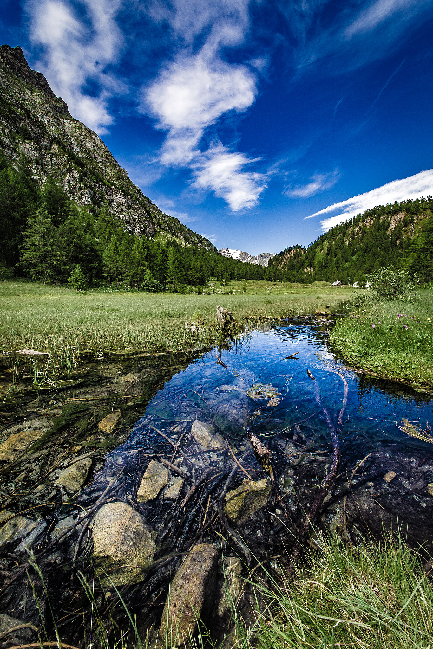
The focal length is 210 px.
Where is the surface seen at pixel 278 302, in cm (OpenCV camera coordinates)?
(734, -263, 2539)

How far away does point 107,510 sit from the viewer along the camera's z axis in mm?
2088

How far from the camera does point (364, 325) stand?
8484mm

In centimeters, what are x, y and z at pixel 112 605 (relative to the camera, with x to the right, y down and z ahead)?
(-72, 194, 147)

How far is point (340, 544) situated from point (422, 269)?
4332 cm

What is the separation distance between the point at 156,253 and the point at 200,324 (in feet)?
190

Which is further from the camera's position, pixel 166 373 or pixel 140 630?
pixel 166 373

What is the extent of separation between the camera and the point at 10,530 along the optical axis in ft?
6.29

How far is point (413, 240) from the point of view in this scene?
115ft

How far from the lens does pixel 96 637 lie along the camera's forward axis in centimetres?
132

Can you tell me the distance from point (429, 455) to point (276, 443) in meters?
2.01

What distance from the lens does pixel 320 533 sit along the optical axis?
187 cm

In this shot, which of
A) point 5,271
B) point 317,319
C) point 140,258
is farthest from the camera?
point 140,258

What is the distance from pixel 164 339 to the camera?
30.5 ft

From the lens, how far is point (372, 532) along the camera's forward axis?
196cm

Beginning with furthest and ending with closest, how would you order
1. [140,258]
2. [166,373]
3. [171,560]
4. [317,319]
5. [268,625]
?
[140,258]
[317,319]
[166,373]
[171,560]
[268,625]

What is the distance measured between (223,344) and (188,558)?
25.0ft

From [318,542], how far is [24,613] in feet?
7.07

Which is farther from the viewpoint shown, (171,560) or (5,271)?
(5,271)

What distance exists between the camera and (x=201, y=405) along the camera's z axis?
166 inches

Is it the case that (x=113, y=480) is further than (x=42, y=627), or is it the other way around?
(x=113, y=480)

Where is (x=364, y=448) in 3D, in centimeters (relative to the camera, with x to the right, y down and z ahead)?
(212, 177, 304)

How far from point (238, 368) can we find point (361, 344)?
423 cm
